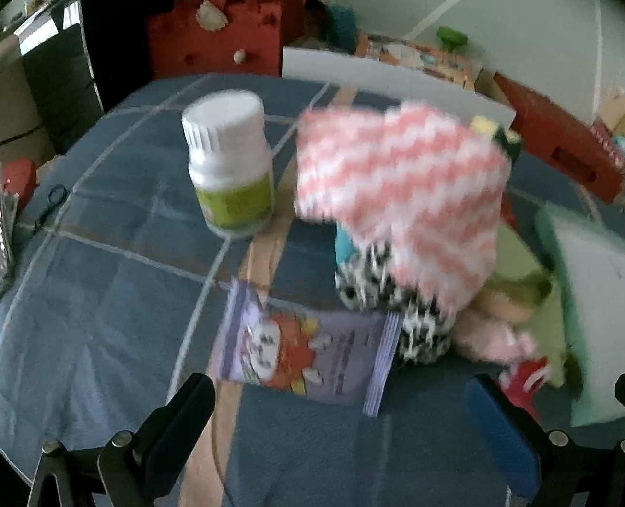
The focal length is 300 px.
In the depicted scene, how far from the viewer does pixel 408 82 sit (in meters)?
0.433

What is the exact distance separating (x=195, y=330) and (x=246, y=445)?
82mm

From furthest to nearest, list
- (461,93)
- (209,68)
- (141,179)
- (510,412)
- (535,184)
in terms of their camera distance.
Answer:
(209,68)
(461,93)
(535,184)
(141,179)
(510,412)

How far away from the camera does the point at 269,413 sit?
0.517 ft

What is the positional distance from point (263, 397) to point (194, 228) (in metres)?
0.144

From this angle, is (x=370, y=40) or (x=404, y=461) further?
(x=370, y=40)

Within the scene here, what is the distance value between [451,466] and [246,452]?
0.424 feet

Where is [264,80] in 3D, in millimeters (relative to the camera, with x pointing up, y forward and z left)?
(288, 425, 84)

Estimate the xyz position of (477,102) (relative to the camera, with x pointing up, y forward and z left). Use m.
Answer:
(0.289, 0.429, -0.288)

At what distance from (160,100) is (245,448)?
489mm

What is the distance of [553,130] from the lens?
0.441 m

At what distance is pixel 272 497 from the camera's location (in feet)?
0.410

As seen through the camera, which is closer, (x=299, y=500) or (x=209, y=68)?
(x=299, y=500)

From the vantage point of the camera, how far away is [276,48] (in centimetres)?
46.5

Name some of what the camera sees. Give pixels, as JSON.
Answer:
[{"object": "purple snack packet", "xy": [307, 351]}, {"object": "green cloth", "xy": [517, 259]}, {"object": "blue checked tabletop", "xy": [100, 274]}, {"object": "pink plush toy", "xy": [493, 331]}, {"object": "black-and-white patterned cloth", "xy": [387, 293]}, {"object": "white bottle", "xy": [230, 164]}]

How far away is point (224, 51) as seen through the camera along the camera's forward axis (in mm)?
471

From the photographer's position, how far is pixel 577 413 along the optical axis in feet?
0.458

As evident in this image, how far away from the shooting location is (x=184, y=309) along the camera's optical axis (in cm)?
19.1
